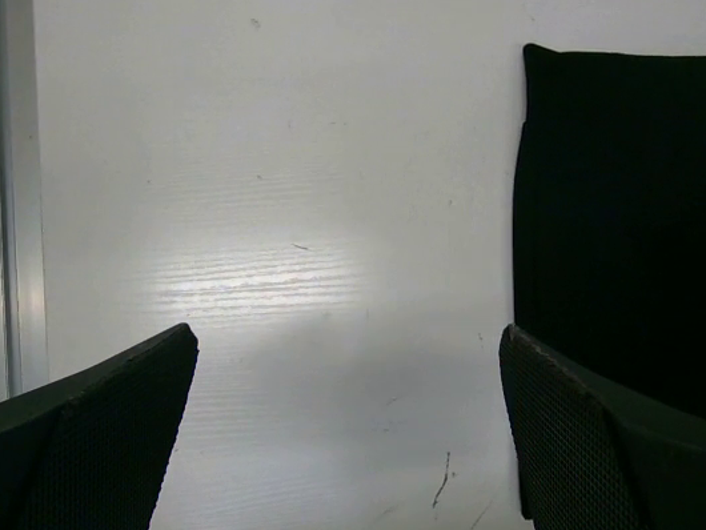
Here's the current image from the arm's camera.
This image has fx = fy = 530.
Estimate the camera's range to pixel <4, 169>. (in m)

about 0.367 metres

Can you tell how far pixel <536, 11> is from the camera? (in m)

about 0.408 metres

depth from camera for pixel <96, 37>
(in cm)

about 37.7 centimetres

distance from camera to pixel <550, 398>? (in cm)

about 10.4 centimetres

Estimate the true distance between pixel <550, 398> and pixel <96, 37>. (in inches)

about 15.7 inches

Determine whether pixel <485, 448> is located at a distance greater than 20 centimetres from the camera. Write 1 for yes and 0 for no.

1

